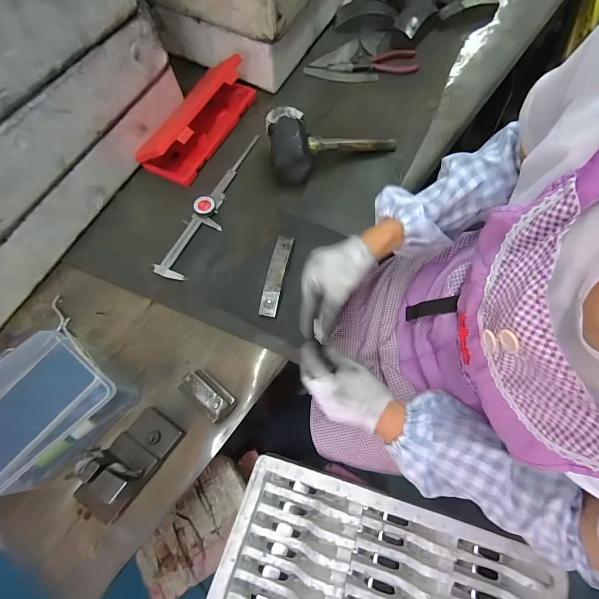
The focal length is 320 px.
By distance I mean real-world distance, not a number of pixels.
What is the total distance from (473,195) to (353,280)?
0.182 m

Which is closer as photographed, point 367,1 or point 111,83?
point 111,83

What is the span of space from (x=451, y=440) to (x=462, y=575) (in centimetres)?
36.2

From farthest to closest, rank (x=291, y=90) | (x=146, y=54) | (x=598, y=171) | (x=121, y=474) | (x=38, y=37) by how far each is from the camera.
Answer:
(x=291, y=90)
(x=146, y=54)
(x=38, y=37)
(x=121, y=474)
(x=598, y=171)

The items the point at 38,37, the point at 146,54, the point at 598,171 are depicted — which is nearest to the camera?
the point at 598,171

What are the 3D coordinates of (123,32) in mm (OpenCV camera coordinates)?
(-246, -376, 502)

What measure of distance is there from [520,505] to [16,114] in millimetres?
751

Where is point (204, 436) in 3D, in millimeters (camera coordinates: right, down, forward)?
(-131, 193, 444)

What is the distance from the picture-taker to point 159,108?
61.6cm

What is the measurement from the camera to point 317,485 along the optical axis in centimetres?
53.7

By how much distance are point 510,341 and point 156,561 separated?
0.907 metres

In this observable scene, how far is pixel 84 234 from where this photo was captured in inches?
23.03

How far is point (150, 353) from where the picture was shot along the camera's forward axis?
498mm

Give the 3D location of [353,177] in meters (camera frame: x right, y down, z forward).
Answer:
(0.108, -0.232, 0.619)

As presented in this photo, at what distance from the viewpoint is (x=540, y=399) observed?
23.0 cm

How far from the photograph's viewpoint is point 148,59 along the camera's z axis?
0.554 metres

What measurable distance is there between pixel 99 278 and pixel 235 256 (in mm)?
225

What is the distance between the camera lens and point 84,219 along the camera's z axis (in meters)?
0.569

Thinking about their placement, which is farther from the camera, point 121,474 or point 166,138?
point 166,138

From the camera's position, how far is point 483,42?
0.758 m

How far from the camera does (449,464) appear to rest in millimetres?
336

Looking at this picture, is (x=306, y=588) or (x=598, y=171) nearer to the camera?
(x=598, y=171)

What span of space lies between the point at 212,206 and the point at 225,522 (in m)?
0.719
